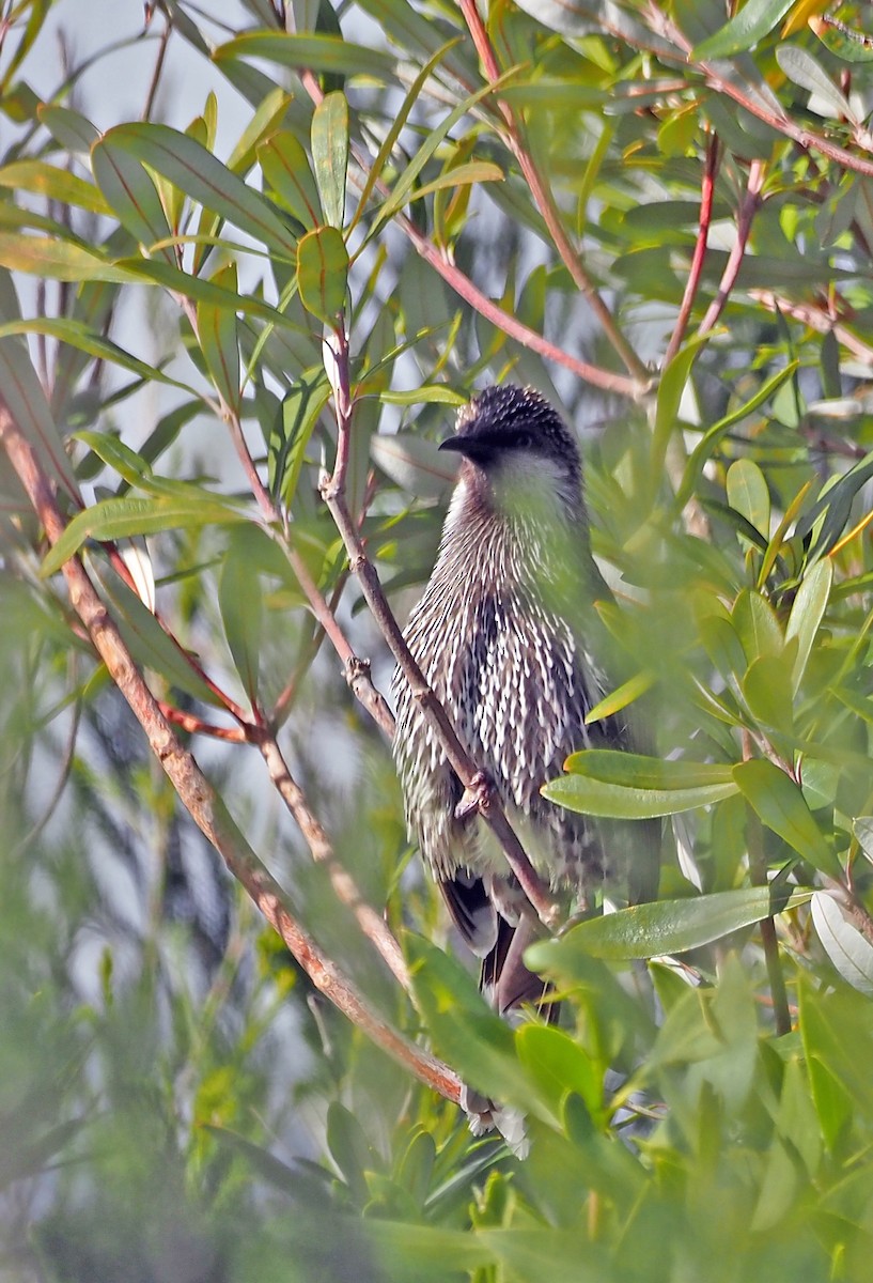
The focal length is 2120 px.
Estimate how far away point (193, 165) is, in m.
0.597
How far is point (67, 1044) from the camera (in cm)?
40.9
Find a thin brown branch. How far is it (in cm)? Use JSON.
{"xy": [409, 662], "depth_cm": 59.8}
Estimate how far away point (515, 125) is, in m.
0.696
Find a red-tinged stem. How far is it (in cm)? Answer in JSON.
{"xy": [698, 249], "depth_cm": 69.9}
